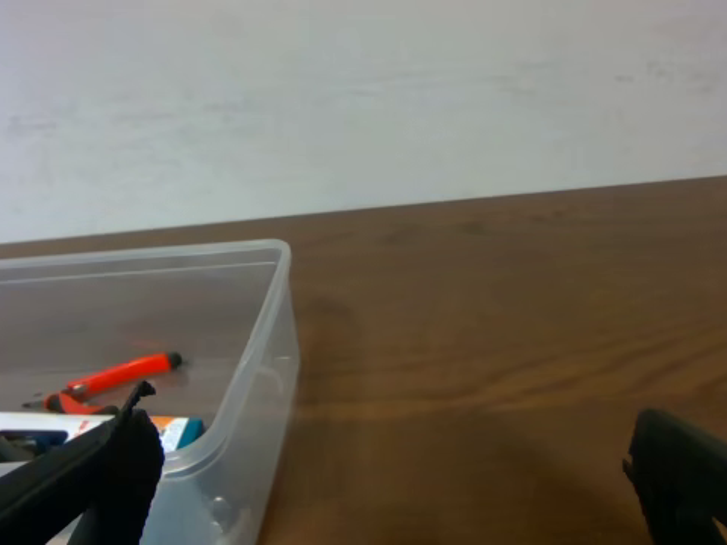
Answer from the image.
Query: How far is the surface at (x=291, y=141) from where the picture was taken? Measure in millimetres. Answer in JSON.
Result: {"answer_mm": 575}
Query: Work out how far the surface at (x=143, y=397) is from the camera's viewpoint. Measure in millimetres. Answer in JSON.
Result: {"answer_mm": 375}
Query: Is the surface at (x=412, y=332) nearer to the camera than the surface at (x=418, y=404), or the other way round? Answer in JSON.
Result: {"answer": "surface at (x=418, y=404)"}
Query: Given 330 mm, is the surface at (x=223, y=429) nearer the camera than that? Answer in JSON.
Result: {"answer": true}
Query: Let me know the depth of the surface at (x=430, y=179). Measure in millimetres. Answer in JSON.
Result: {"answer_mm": 597}
